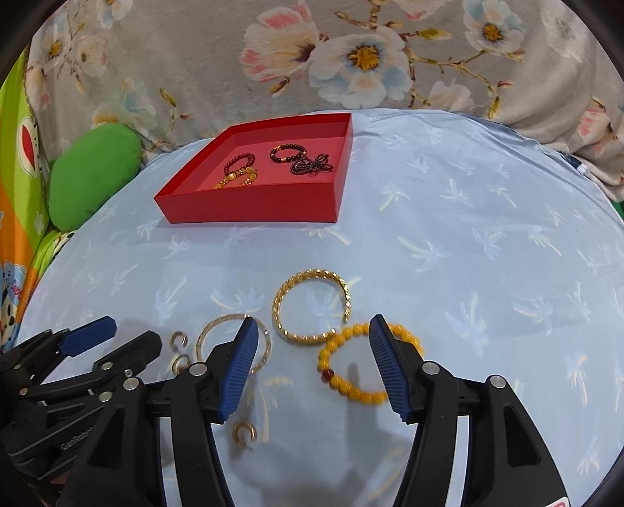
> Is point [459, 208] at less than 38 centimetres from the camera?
Yep
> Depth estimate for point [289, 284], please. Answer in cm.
About 19.4 centimetres from the camera.
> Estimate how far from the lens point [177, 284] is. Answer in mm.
Close to 218 millimetres.
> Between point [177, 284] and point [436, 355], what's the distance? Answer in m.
The distance is about 0.239 metres.
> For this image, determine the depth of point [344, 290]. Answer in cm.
About 18.5 centimetres.
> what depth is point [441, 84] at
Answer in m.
About 0.377 metres.
